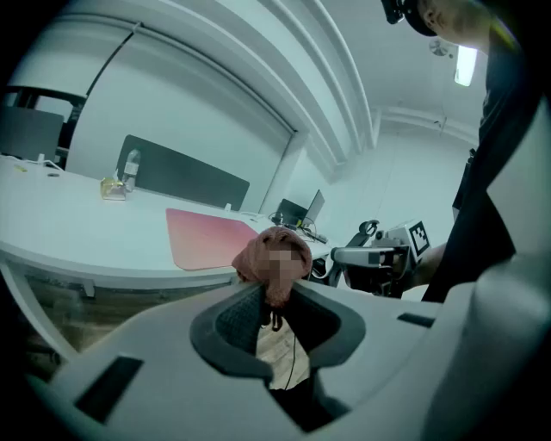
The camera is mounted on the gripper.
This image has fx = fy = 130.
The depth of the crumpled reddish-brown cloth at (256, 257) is 10.2 cm.
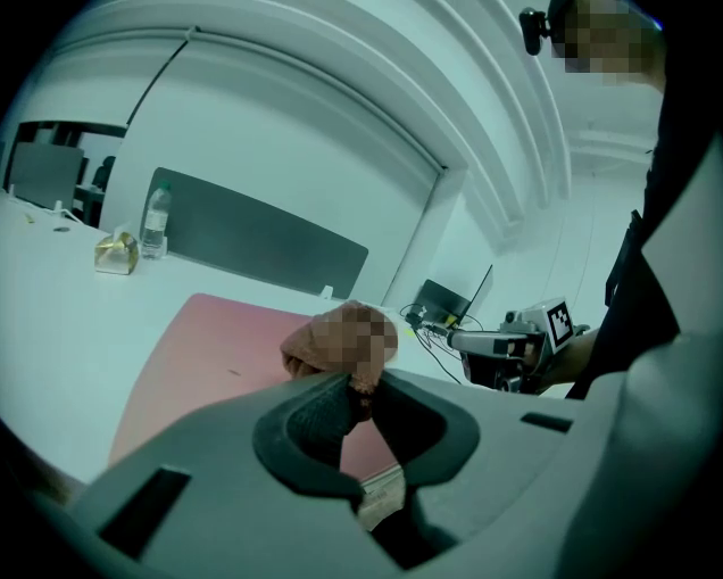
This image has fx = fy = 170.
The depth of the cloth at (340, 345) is 9.6 cm.
